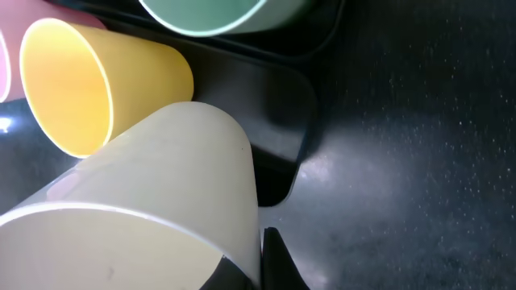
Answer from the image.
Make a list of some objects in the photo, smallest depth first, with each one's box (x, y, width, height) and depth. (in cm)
black plastic tray: [48, 0, 297, 64], 17.0 cm
yellow plastic cup: [20, 19, 174, 139], 17.3 cm

